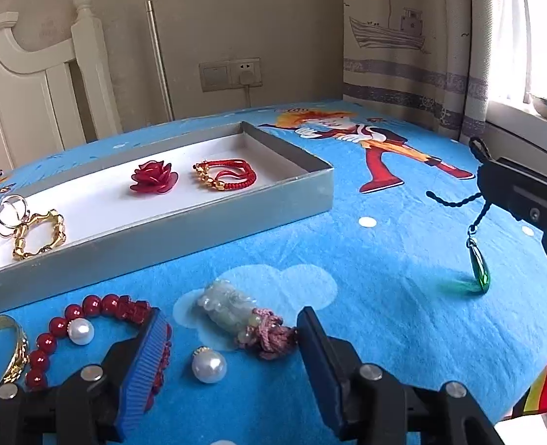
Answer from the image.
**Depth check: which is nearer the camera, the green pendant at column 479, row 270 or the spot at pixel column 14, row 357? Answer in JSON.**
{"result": "spot at pixel column 14, row 357"}

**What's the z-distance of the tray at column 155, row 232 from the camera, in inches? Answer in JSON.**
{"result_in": 6.4}

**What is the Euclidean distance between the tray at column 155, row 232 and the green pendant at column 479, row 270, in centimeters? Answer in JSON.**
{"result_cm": 18.5}

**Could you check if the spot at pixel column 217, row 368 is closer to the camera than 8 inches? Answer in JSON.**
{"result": true}

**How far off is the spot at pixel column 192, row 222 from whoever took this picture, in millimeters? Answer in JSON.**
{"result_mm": 170}

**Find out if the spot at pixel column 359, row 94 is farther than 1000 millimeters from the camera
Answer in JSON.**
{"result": false}

